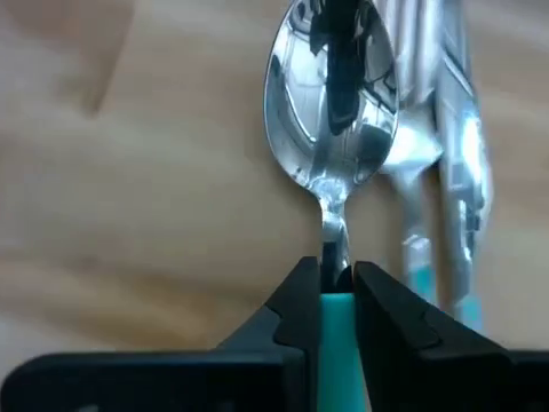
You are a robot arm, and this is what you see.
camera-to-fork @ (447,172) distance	11 centimeters.
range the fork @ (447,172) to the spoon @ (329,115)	4 centimeters.
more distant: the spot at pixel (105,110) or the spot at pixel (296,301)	The spot at pixel (105,110).
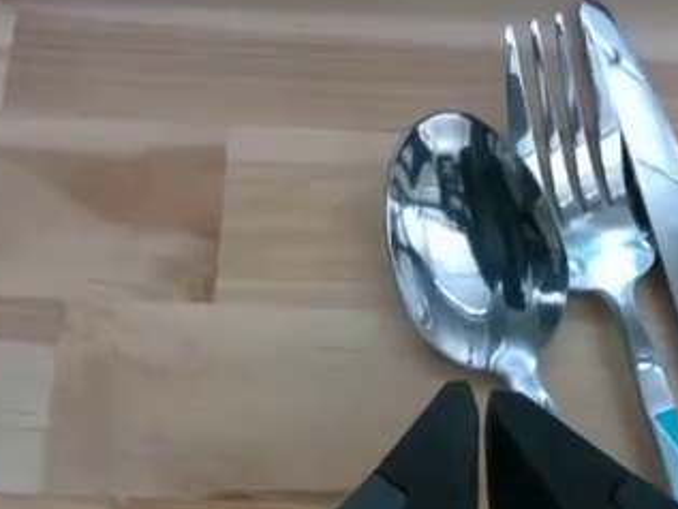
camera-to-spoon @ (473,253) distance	15 centimeters.
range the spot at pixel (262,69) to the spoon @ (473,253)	7 centimeters.
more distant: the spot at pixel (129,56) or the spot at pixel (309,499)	The spot at pixel (129,56).
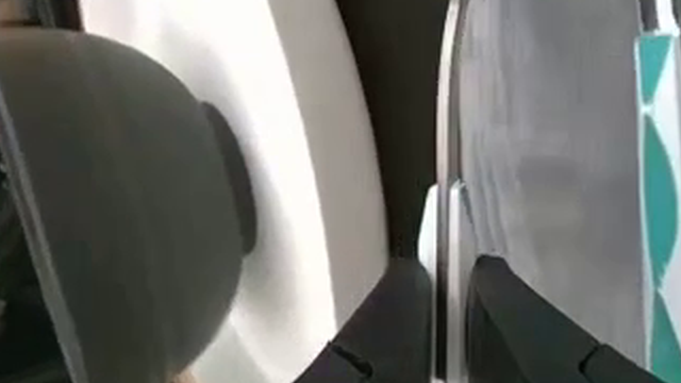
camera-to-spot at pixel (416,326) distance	8 centimeters.
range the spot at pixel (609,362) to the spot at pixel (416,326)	2 centimeters.
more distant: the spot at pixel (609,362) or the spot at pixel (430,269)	The spot at pixel (430,269).
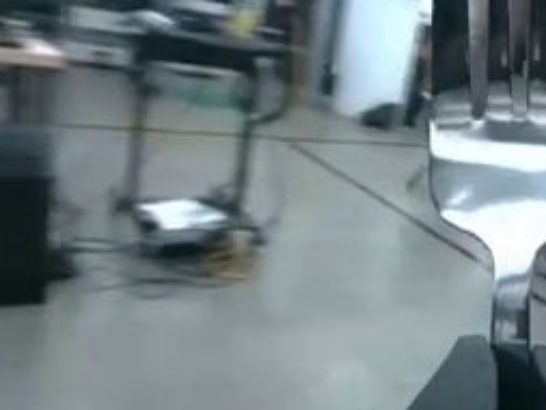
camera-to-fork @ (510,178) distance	11 centimeters.
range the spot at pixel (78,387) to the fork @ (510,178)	231 centimeters.
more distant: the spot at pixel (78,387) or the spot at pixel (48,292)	The spot at pixel (48,292).
